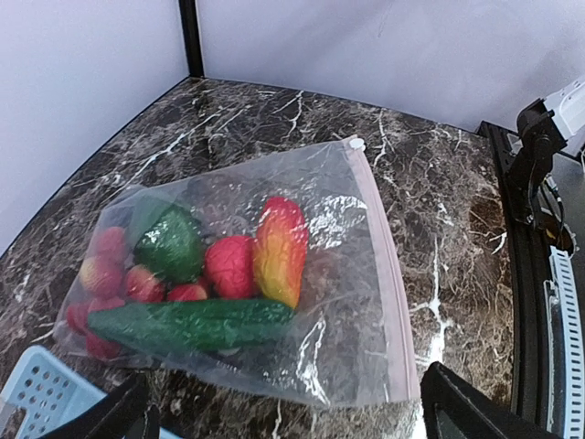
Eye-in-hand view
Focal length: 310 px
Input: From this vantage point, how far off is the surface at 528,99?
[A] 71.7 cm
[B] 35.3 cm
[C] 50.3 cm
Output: C
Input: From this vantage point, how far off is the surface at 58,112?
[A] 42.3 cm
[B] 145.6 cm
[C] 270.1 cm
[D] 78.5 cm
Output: A
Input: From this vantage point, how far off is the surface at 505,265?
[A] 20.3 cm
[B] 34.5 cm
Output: B
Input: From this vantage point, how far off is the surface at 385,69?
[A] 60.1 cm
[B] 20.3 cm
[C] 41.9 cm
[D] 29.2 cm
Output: A
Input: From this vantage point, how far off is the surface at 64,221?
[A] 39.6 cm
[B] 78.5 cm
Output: A
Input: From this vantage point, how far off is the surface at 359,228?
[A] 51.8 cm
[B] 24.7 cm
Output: B
